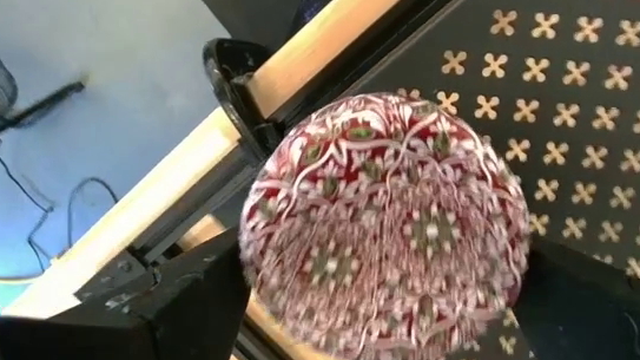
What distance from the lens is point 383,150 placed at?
80 mm

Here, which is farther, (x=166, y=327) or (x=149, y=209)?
(x=149, y=209)

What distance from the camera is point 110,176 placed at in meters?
1.25

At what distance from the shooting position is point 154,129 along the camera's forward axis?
3.902 feet

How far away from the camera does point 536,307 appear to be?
8.3 cm

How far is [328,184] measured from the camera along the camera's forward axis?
0.08 metres

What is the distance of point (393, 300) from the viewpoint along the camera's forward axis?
0.09 m

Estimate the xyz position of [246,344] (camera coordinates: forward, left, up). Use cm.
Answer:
(28.6, 5.4, -12.2)

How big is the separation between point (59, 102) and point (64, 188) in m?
0.28

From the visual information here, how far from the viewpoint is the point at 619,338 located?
0.06 m

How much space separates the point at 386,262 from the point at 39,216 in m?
1.56

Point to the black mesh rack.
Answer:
[600, 109]

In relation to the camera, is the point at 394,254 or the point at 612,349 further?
the point at 394,254

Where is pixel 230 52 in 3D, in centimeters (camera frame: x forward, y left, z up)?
(23.8, 5.4, 7.8)

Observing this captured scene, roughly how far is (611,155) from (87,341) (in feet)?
0.84

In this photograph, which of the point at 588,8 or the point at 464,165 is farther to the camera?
the point at 588,8

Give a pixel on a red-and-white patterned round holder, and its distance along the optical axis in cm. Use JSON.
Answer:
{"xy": [386, 224], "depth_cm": 8.4}

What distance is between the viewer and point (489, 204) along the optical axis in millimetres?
79

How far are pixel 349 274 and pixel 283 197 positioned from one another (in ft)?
0.08
